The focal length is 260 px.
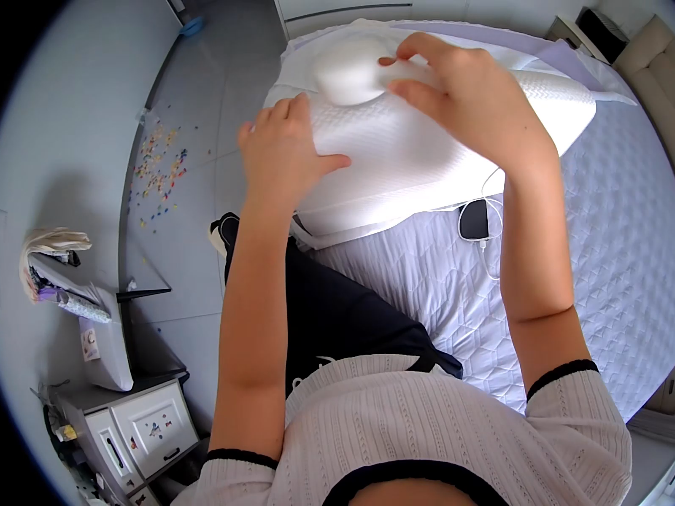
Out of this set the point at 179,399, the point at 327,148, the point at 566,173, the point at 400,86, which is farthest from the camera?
the point at 179,399

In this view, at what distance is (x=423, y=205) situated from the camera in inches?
21.00

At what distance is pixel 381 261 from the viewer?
54.2cm

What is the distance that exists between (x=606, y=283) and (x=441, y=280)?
0.579 metres

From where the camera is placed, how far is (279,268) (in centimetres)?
26.3

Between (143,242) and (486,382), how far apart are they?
1713 mm

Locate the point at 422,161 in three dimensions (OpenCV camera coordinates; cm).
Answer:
(11.4, -12.8, 32.9)

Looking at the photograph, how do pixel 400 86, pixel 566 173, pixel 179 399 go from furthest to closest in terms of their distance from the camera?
pixel 179 399 → pixel 566 173 → pixel 400 86

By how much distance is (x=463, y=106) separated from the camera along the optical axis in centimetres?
13.1

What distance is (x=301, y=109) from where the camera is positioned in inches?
9.72

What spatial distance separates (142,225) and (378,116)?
5.198 feet

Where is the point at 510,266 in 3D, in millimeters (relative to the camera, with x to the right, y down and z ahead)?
(163, 13, 207)

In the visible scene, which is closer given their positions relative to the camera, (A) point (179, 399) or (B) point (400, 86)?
(B) point (400, 86)

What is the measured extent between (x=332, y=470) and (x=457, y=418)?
0.411 ft

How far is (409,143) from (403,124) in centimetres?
3.8

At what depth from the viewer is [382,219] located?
544 millimetres

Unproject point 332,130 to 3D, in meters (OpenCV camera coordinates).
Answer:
(-0.009, -0.130, 0.253)

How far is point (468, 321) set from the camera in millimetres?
497

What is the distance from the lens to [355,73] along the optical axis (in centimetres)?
18.7

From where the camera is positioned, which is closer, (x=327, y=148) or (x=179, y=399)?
(x=327, y=148)

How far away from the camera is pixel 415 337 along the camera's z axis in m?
0.412

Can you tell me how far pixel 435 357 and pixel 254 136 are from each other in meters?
0.414
